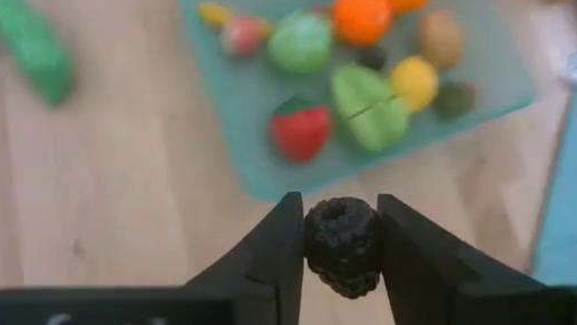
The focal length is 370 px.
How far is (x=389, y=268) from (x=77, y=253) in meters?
0.221

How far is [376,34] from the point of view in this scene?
31.3 cm

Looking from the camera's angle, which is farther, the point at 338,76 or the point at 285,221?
the point at 338,76

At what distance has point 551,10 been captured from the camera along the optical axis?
0.422m

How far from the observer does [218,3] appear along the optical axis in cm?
32.0

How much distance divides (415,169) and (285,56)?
14.8cm

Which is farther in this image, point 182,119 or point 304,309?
point 182,119

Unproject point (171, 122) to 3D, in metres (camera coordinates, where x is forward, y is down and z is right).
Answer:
(0.280, -0.030, -0.087)

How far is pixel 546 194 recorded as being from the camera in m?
0.339

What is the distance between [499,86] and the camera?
0.368m

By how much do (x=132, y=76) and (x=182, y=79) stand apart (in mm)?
36

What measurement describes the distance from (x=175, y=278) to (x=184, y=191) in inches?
2.33

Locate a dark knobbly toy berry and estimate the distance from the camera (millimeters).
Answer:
[342,247], 92 millimeters

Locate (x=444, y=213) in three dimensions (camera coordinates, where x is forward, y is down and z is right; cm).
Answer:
(30.9, 4.4, 13.6)

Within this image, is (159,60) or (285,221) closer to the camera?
(285,221)

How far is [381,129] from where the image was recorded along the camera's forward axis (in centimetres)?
27.8

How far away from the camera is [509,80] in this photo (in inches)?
14.72

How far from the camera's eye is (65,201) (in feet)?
0.819
